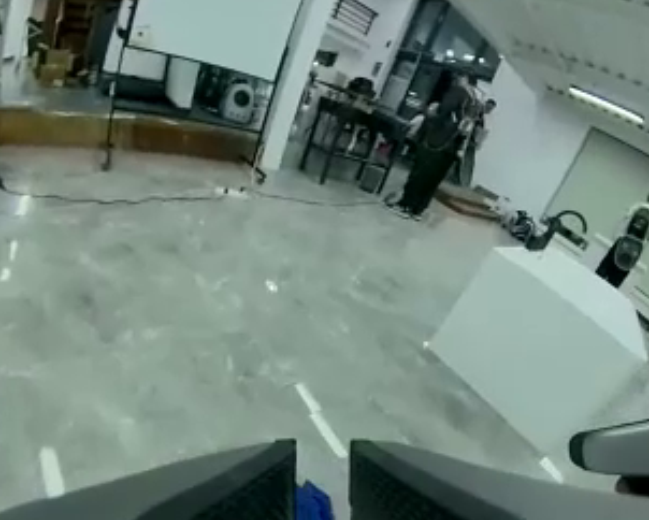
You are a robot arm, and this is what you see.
If you stretched a string from the stand seen at (218,7) straight to pixel (241,299), how long would it be? Use cm. Leave out the unit.
Answer: 219
Which one is closer up, pixel (493,35) or the stand seen at (218,7)?
Answer: stand seen at (218,7)
Am I right that pixel (273,364) is closer to the camera than pixel (486,381), or not?
Answer: Yes
How far away does pixel (241,299) sit from the point where this was shot? Use cm. Leave out the unit.
Answer: 133
